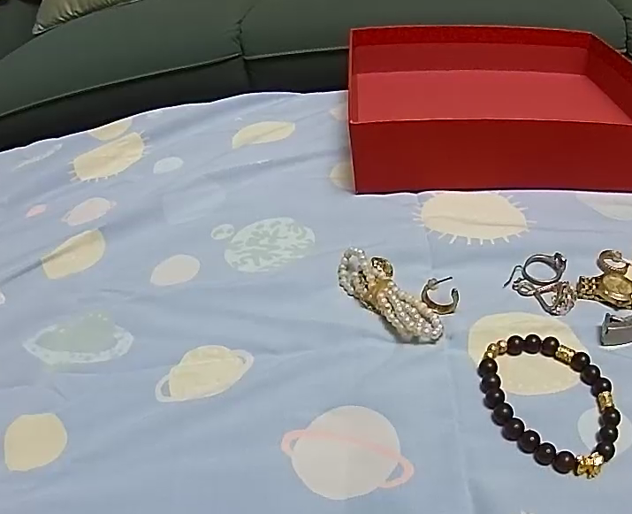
Query: From the spot at pixel [19, 109], how far is the spot at pixel [519, 302] in millimeters? A rough figure will do. Digits only.
Result: 1141
Query: Which is at a greater distance from the camera, the spot at pixel [383, 205] or the spot at pixel [454, 401]?
Result: spot at pixel [383, 205]
Query: How far is the spot at pixel [519, 302] from me, looking through this camera in millimeters? A rough figure will do. Digits only.
Result: 250
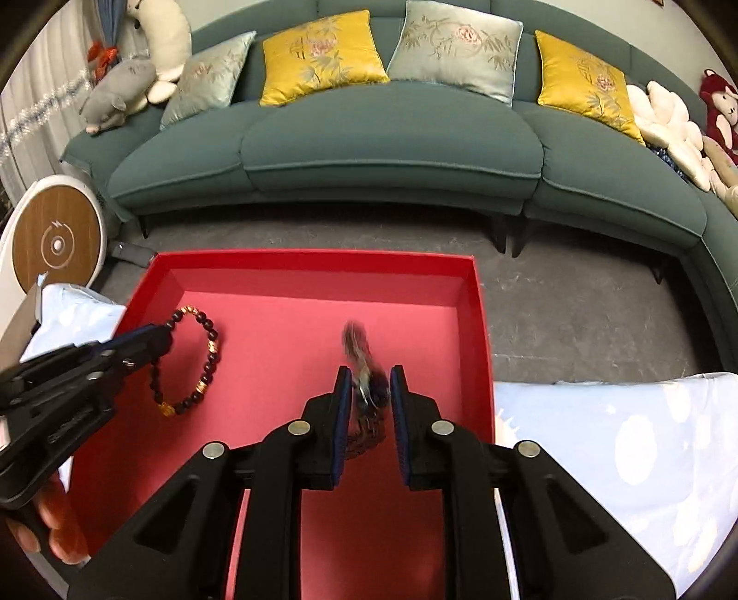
Query: From the spot at pixel [497, 195], how far is the spot at pixel [432, 340] in millimeters? A rough figure will do. Digits only.
Result: 529
Query: Which is at a greater distance from the camera, the spot at pixel [347, 536] or the spot at pixel [497, 195]?
Result: spot at pixel [497, 195]
Query: How far is the spot at pixel [490, 430] from me, looking through this camera in millimeters? A rough figure will do. Digits only.
Result: 103
